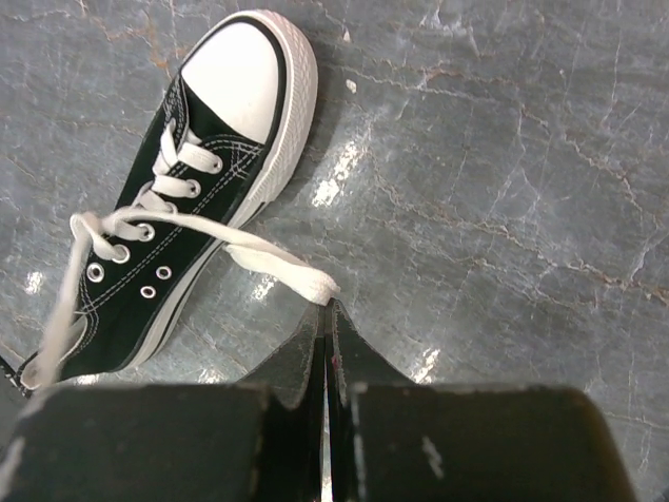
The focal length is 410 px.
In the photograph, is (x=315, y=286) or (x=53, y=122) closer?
(x=315, y=286)

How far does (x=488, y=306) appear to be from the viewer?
21.6 cm

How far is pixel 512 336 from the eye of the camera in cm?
21.3

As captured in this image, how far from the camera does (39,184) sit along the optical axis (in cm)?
32.3

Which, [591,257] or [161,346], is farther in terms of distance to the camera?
[161,346]

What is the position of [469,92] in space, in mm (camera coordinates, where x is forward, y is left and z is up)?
(209, -69, 81)

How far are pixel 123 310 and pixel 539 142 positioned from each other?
24.2 cm

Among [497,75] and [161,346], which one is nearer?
[497,75]

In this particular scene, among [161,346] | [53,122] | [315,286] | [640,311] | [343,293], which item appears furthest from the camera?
[53,122]

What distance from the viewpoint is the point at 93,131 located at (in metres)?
0.298

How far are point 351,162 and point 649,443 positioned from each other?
0.671ft

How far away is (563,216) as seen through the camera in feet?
0.657

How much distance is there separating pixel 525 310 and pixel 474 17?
15.0 cm

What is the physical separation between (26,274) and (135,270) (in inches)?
7.59

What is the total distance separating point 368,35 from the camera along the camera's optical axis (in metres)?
0.224

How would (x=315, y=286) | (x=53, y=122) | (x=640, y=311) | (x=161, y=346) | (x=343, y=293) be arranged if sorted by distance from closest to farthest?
(x=315, y=286) < (x=640, y=311) < (x=343, y=293) < (x=161, y=346) < (x=53, y=122)

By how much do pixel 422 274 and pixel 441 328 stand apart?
0.102 ft

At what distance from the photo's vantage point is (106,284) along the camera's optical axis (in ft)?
0.705

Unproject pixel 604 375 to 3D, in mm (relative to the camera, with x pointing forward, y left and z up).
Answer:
(201, -132, -61)

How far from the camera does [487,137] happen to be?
0.208 meters

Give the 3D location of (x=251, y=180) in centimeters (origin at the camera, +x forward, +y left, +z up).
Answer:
(22.0, 4.5, 3.7)

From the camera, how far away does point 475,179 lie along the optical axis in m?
0.212

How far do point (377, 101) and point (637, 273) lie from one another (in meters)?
0.154
